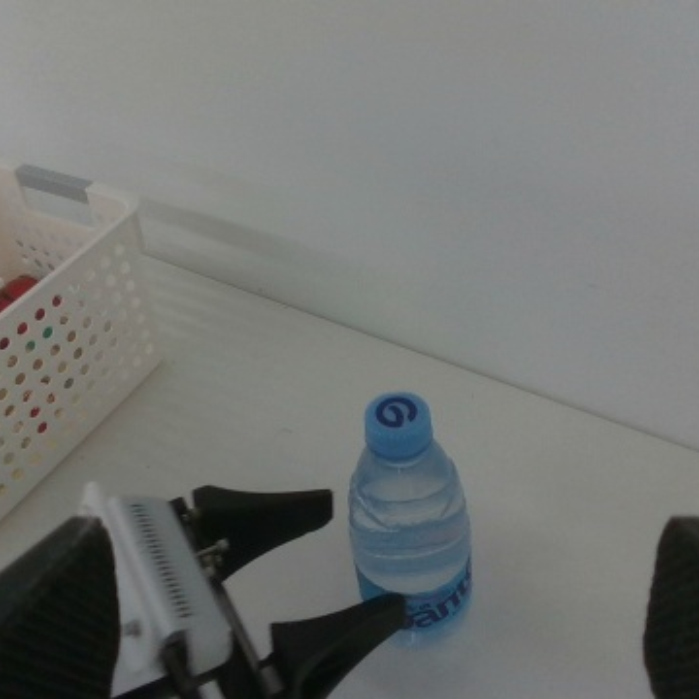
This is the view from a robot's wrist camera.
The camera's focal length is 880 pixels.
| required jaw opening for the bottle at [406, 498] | 58 millimetres |
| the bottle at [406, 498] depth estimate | 415 millimetres |
